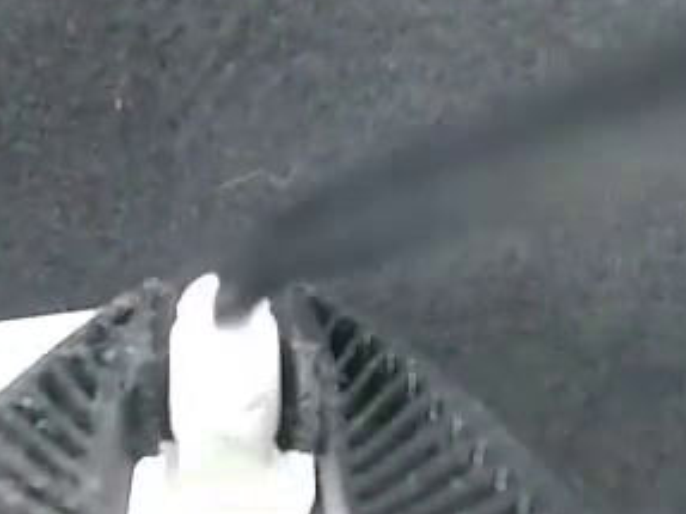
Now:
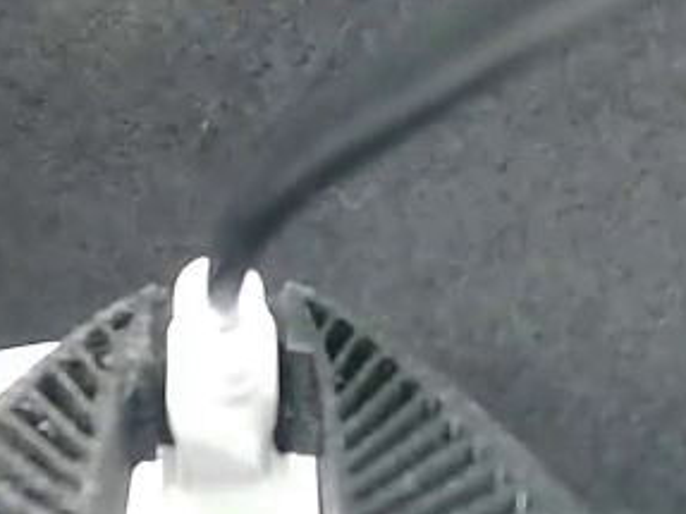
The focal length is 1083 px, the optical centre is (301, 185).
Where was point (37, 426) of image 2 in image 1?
on the gripper
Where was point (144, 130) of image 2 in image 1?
[54, 112]
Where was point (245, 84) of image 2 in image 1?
[156, 54]
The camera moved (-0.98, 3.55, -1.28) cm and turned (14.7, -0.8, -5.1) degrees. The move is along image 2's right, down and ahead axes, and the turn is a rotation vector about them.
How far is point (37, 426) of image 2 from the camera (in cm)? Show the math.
Same point in image 1: it moves with the camera, so can't triangulate
Depth ~ 10.4 cm
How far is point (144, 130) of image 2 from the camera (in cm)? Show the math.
Same point in image 1: (54, 112)
Lens distortion: small
Corrected for the turn = (54, 112) rotated by (-14.7, 0.8, 5.1) degrees = (62, 370)
Disparity in y = 370 - 130 = 240 px
Pixels from centre = 370 - 185 = 185 px
Depth = (focal length * move down - pixels from centre * move ahead) / disparity = (1083 * 3.55 - 185 * (-1.28)) / 240 = (3844.65 - (-236.8)) / 240 = 4081.45 / 240 = 17.0 cm
